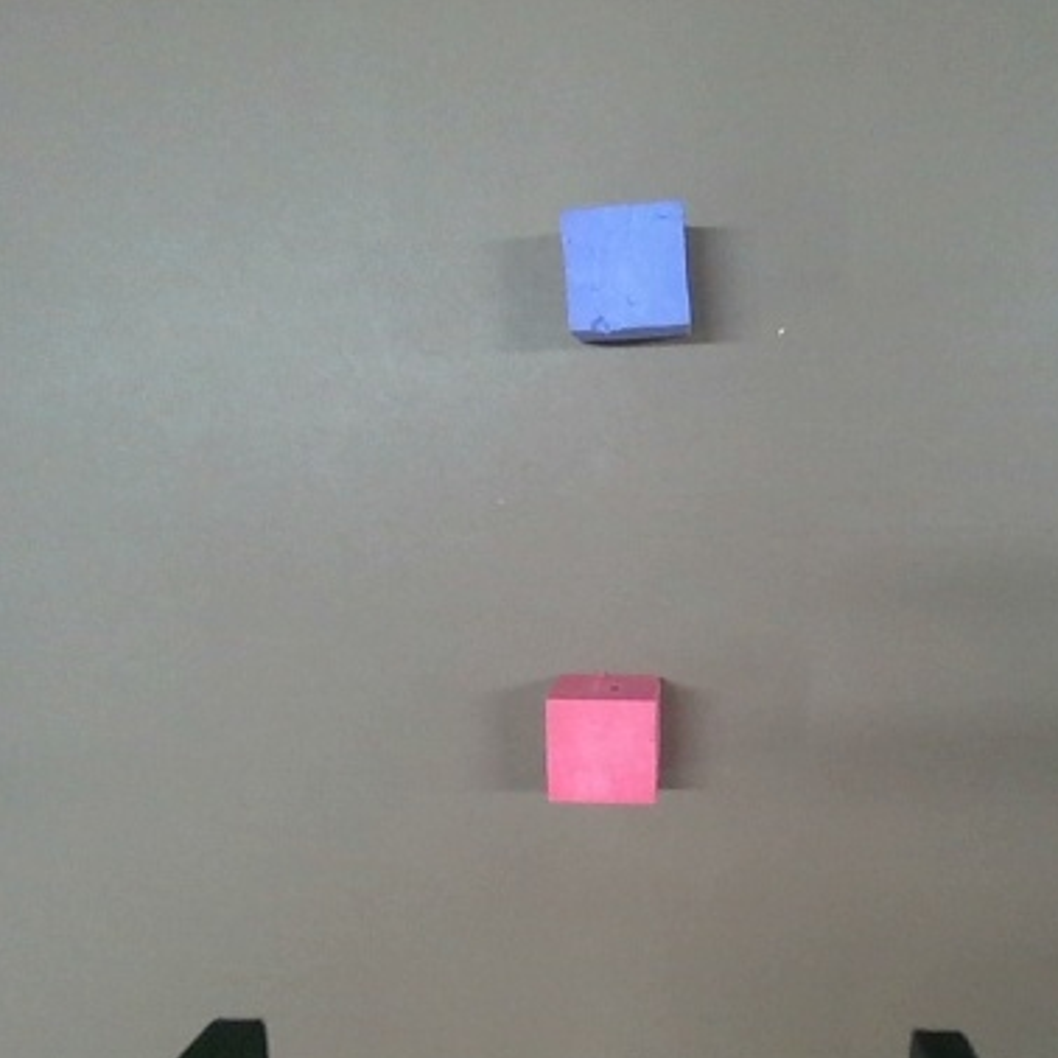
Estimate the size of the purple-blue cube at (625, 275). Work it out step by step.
Real size ≈ 6.4 cm
Opposite edges: (621, 206), (630, 340)
Size in pixels = √((630 - 621)² + (340 - 206)²) = 134 px
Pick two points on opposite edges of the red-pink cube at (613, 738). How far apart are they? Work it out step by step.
Real size ≈ 6.1 cm
Opposite edges: (547, 738), (659, 738)
Size in pixels = 659 - 547 = 112 px
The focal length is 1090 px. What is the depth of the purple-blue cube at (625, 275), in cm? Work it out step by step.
Distance from the camera = focal length × real size / size in pixels = 1090 × 6.4 / 134 = 52.1 cm
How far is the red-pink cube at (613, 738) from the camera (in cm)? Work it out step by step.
Distance from the camera = focal length × real size / size in pixels = 1090 × 6.1 / 112 = 59.4 cm
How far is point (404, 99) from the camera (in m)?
0.578
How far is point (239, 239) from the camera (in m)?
0.595
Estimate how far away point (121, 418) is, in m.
0.617
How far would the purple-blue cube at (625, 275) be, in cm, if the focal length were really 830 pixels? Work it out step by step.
Distance from the camera = focal length × real size / size in pixels = 830 × 6.4 / 134 = 39.6 cm
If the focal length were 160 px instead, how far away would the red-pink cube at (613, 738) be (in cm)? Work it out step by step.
Distance from the camera = focal length × real size / size in pixels = 160 × 6.1 / 112 = 8.7 cm
